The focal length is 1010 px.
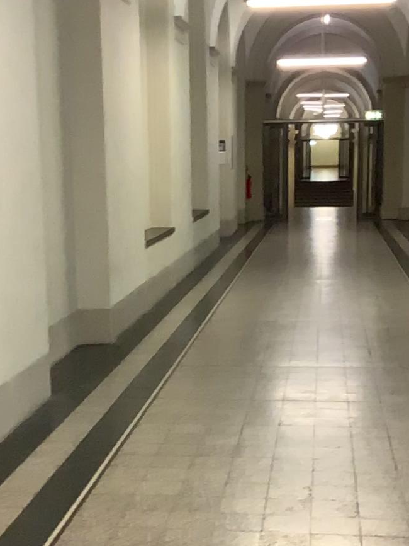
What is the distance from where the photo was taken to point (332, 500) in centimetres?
432

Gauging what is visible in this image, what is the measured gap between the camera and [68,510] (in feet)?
13.9

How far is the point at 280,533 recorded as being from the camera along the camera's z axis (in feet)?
13.0

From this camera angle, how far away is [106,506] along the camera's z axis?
4.29m
